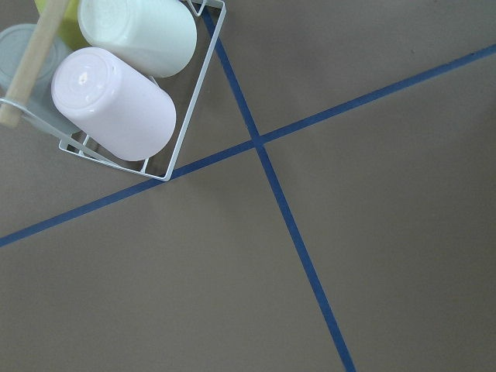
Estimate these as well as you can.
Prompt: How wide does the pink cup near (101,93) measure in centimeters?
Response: 6.3

